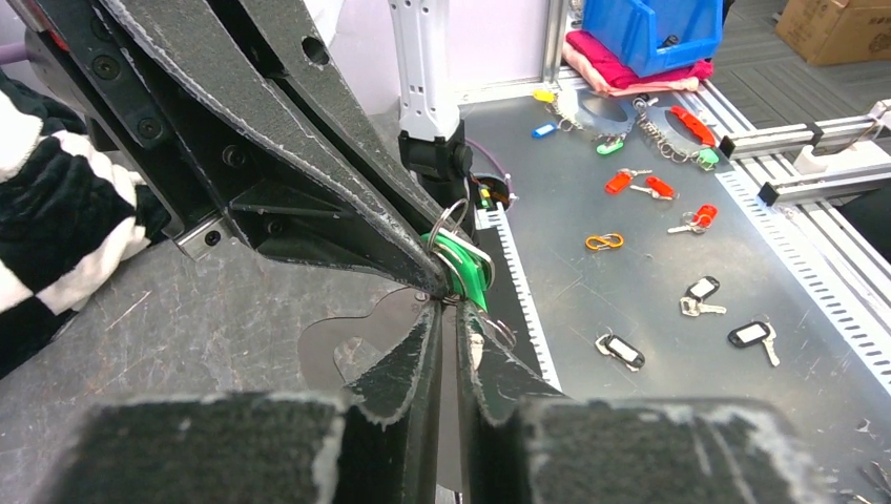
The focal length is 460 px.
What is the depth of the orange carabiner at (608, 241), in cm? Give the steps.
Actual span ≈ 5.2 cm
Edge pixels: (585, 244), (623, 240)
Span in pixels = √((623 - 585)² + (244 - 240)²) = 38 px
Distance from the camera = focal length × actual span / span in pixels = 460 × 5.2 / 38 = 62.9 cm
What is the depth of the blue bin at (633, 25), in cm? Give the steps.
Actual span ≈ 21.9 cm
Edge pixels: (597, 38), (721, 38)
Span in pixels = 721 - 597 = 124 px
Distance from the camera = focal length × actual span / span in pixels = 460 × 21.9 / 124 = 81.2 cm
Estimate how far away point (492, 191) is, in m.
0.697
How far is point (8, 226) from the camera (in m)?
0.499
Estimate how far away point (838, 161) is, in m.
0.702
